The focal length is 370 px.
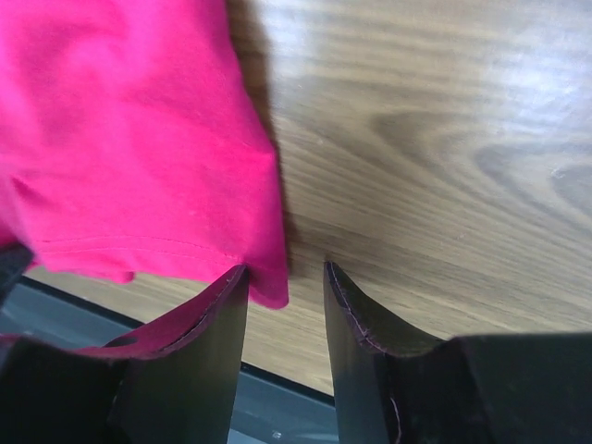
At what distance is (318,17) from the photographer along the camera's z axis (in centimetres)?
9.1

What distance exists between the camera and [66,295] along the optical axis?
0.844ft

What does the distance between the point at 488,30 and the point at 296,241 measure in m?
0.095

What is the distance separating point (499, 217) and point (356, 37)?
68 mm

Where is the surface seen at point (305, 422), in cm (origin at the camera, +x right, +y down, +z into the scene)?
(0.6, 14.5, 26.6)

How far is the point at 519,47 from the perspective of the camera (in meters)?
0.081

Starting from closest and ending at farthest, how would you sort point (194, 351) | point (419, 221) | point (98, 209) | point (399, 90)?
point (194, 351), point (399, 90), point (419, 221), point (98, 209)

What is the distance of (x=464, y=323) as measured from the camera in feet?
0.488

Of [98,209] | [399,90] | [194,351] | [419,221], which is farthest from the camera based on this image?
[98,209]

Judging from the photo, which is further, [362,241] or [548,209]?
[362,241]

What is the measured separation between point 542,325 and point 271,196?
4.38 inches

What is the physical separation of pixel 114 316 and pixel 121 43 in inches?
8.21

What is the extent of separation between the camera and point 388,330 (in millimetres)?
80

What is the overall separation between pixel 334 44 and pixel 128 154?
3.15 inches

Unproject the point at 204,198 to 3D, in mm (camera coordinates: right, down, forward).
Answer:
(-34, -10, 133)

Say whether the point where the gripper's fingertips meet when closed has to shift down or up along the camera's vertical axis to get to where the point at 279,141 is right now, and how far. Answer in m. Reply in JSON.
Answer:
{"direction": "up", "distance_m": 0.046}

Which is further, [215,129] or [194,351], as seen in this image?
[215,129]

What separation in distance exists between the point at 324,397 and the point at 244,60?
21.1cm

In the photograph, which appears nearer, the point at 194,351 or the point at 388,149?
the point at 194,351

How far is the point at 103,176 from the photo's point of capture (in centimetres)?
13.8

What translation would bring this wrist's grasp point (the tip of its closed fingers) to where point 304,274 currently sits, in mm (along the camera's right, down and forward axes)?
(8, 3, 12)

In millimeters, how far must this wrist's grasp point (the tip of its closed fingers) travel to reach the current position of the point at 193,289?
73

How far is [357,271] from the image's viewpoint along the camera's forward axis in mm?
149

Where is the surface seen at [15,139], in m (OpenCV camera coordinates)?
(-0.103, -0.031, 0.132)

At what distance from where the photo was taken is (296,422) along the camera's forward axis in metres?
0.272

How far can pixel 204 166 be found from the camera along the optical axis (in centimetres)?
12.5

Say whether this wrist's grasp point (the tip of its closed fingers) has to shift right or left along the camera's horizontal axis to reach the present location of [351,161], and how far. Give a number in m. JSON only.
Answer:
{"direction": "right", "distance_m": 0.022}
